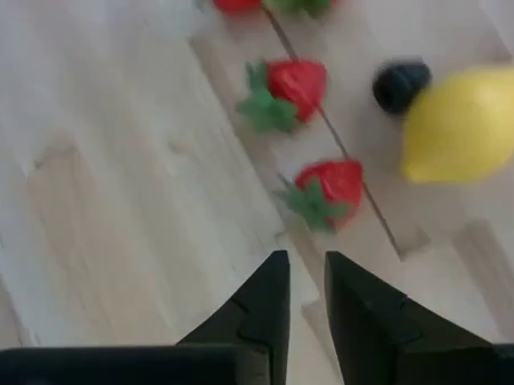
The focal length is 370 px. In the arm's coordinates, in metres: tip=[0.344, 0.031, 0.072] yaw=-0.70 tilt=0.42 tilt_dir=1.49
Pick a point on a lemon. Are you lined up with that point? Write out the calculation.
Lemon: at (467, 120)
Where the gripper would land: (342, 238)
Gap right in the image ~ 0.050 m
Gap up in the image ~ 0.050 m
Image right, in the arm's axes = (cos(yaw), sin(yaw)) = (cos(-0.70), sin(-0.70)) = (0.765, -0.644)
Image up, in the arm's axes = (-sin(yaw), cos(yaw)) = (0.644, 0.765)
Move = gap right * image right + gap up * image up = 0.050 * (0.765, -0.644) + 0.050 * (0.644, 0.765) = (0.070, 0.006) m
Target = tip + move = (0.344, 0.031) + (0.070, 0.006) = (0.414, 0.037) m
Length of the move = sqrt(0.070**2 + 0.006**2) = 0.070 m
Lined up (within 0.02 m)? 0.070 >= 0.02, so no
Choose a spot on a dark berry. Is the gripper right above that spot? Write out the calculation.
Dark berry: at (402, 83)
Where the gripper would land: (342, 238)
Gap right in the image ~ 0.027 m
Gap up in the image ~ 0.070 m
Image right, in the arm's axes = (cos(yaw), sin(yaw)) = (cos(-0.70), sin(-0.70)) = (0.765, -0.644)
Image up, in the arm's axes = (-sin(yaw), cos(yaw)) = (0.644, 0.765)
Move = gap right * image right + gap up * image up = 0.027 * (0.765, -0.644) + 0.070 * (0.644, 0.765) = (0.066, 0.036) m
Target = tip + move = (0.344, 0.031) + (0.066, 0.036) = (0.410, 0.067) m
Length of the move = sqrt(0.066**2 + 0.036**2) = 0.075 m
Lined up (within 0.02 m)? 0.075 >= 0.02, so no
